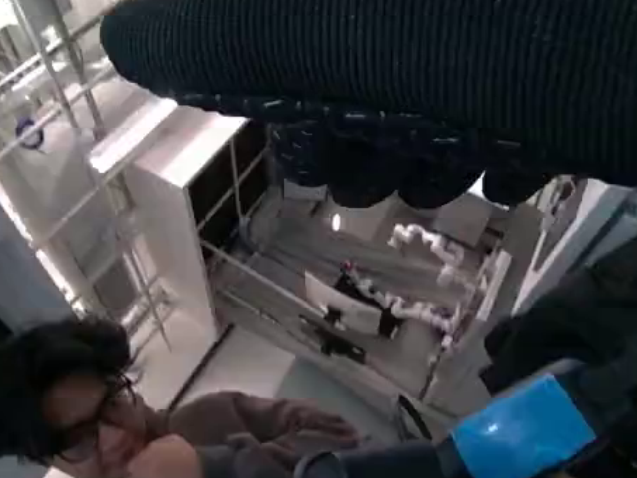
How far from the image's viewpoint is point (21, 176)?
2922mm

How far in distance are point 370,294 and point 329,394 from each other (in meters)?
0.976

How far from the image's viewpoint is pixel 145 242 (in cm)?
434.2

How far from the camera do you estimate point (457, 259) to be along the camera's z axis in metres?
4.502

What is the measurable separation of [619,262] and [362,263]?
4.126 metres

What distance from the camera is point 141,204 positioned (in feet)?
12.759

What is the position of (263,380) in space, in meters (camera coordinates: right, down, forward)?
(-0.482, 1.260, 5.031)

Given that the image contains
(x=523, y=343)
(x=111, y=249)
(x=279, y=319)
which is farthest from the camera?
(x=279, y=319)

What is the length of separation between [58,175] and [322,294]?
1992mm

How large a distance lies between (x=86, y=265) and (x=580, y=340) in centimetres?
335.2

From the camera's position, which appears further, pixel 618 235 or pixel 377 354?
pixel 377 354

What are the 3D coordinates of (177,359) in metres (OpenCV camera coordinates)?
(-1.244, 1.075, 5.096)

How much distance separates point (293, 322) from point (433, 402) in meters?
1.419

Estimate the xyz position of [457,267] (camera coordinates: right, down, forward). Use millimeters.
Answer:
(1132, 236, 4513)

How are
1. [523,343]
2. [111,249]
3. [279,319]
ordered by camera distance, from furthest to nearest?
[279,319] > [111,249] > [523,343]

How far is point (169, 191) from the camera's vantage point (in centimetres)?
357.3

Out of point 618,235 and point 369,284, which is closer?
point 618,235

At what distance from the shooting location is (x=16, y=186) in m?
2.922

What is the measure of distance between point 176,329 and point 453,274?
2548 mm

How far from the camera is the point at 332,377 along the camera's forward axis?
5.047m

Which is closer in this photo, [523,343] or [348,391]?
[523,343]

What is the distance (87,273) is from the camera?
151.72 inches

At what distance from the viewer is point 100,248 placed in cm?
389.5
